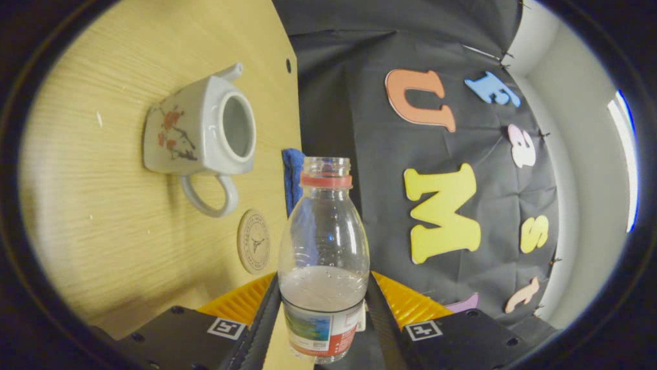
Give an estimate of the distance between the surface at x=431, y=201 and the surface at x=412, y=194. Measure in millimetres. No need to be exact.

74 mm

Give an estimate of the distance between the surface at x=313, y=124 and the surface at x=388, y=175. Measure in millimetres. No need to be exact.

334 mm

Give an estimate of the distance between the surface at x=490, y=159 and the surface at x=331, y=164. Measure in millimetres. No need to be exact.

937 mm

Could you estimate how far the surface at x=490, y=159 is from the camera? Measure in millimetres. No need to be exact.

709 mm

